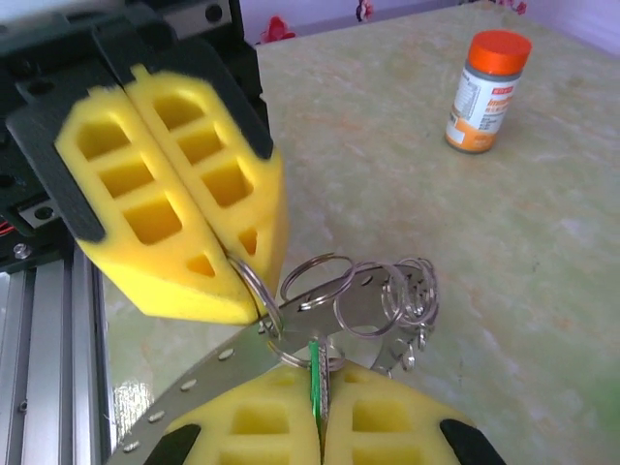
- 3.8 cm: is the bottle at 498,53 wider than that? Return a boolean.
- true
